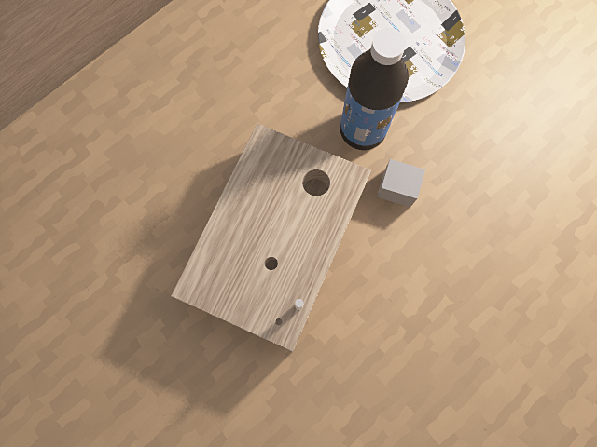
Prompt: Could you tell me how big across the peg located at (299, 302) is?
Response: approx. 0.8 centimeters

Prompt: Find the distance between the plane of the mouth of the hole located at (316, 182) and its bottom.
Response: approx. 3.4 centimeters

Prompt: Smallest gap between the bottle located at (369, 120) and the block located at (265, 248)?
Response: approx. 4.2 centimeters

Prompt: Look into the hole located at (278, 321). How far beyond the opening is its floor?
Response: approx. 0.5 centimeters

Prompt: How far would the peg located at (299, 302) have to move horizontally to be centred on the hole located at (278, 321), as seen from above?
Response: approx. 2.6 centimeters

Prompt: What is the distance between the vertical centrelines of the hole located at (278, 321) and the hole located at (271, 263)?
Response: approx. 6.1 centimeters

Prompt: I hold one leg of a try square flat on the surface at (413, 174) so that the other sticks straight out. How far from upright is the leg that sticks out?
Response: approx. 0 degrees

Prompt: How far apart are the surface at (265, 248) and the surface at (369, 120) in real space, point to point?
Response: approx. 17.8 centimeters

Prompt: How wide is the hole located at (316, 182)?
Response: approx. 3.1 centimeters

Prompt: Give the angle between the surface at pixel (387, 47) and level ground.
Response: approx. 0 degrees

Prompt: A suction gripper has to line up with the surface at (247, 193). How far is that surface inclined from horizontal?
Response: approx. 0 degrees

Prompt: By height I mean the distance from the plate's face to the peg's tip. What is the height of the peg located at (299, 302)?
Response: approx. 4.0 centimeters

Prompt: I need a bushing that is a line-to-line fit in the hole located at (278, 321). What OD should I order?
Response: approx. 0.7 centimeters

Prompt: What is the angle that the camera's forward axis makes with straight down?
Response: approx. 13 degrees

